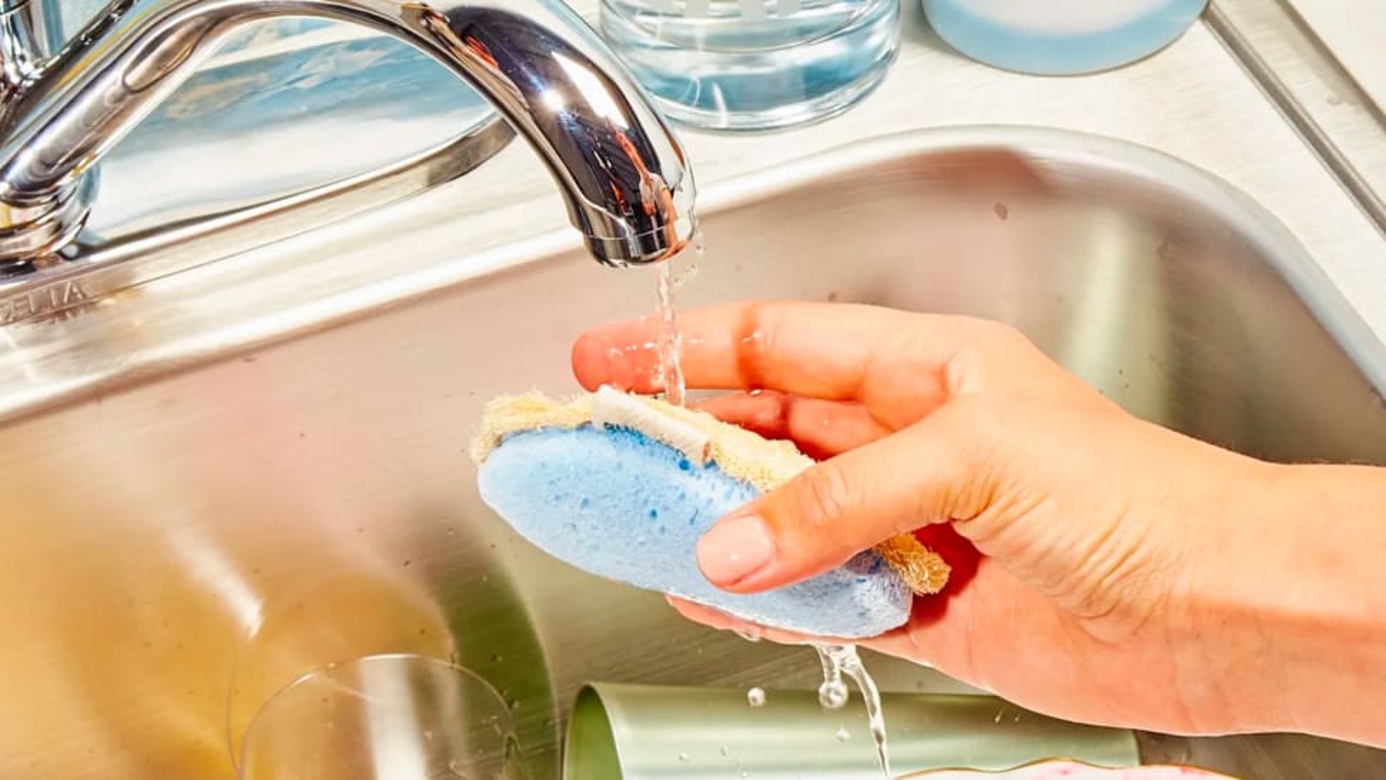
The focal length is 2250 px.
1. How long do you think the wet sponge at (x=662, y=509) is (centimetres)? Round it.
11 cm
